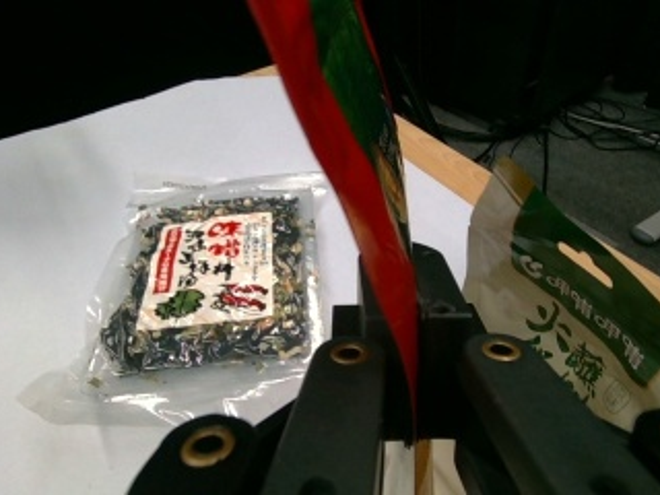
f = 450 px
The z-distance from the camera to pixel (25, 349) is 13.8 inches.
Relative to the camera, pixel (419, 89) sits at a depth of 62.6 inches.
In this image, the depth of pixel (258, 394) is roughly 11.3 inches.
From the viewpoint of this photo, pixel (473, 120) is 68.7 inches away.
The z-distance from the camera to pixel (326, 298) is 14.0 inches.
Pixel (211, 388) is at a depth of 11.4 inches.
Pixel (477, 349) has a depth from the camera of 2.7 inches.
